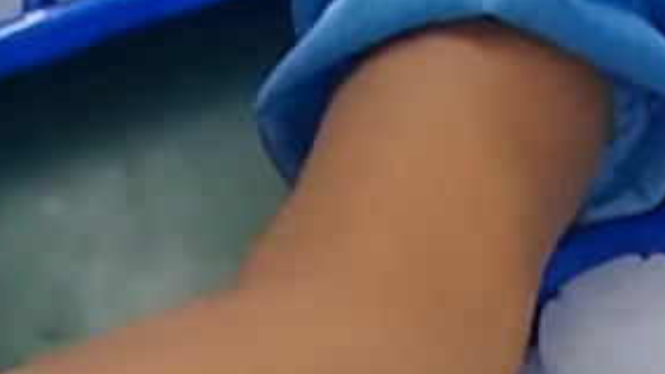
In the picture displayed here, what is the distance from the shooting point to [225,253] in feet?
1.138

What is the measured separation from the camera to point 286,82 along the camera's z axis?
0.997 feet

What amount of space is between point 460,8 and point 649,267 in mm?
76

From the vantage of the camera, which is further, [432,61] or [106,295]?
[106,295]

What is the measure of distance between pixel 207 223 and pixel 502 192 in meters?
0.121

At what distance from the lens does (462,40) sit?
27.3cm

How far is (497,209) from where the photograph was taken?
249 mm

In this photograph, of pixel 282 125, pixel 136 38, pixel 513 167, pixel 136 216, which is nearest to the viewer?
pixel 513 167

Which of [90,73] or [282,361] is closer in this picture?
[282,361]

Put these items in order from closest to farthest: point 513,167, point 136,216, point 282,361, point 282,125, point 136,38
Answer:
1. point 282,361
2. point 513,167
3. point 282,125
4. point 136,216
5. point 136,38

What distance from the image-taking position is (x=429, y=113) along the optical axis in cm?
27.1

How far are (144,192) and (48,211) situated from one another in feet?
0.089

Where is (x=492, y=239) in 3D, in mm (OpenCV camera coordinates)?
(29, 10, 245)

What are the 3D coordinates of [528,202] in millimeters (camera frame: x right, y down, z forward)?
(37, 3, 254)

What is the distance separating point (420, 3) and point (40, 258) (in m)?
0.128

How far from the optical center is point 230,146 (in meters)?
0.371

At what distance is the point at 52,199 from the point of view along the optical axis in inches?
13.94

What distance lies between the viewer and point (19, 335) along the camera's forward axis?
32.6 centimetres

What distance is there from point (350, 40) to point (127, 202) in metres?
0.099

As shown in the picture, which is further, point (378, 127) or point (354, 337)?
point (378, 127)

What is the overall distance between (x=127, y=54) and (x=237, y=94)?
36 mm

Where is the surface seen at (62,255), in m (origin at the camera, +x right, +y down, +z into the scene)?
(-0.071, 0.018, 0.341)

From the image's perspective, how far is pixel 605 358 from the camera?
0.950 feet
